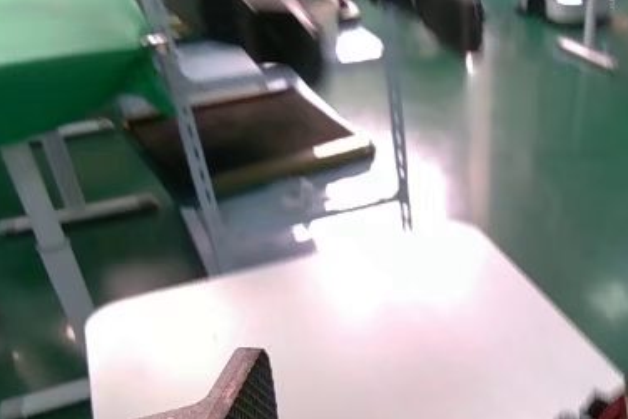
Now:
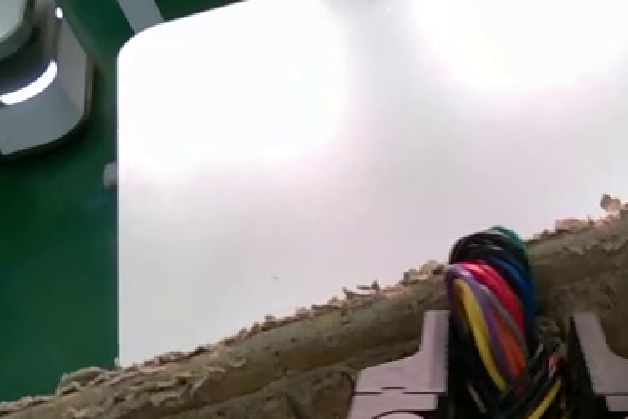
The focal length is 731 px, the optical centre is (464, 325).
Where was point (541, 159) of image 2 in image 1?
[430, 410]
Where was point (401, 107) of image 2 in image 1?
[322, 371]
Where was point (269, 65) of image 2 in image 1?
[213, 336]
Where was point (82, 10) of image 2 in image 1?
out of view
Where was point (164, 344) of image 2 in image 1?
out of view
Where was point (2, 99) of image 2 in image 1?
out of view
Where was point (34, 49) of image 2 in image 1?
out of view
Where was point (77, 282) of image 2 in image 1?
out of view
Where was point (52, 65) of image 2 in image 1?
out of view
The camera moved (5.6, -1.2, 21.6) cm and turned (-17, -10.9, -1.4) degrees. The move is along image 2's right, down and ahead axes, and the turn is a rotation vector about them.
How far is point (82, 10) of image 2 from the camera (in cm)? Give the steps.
Same point in image 1: out of view, so can't triangulate
Estimated depth ≈ 213.4 cm
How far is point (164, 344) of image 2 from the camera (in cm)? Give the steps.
Same point in image 1: out of view, so can't triangulate
Estimated depth ≈ 54.8 cm
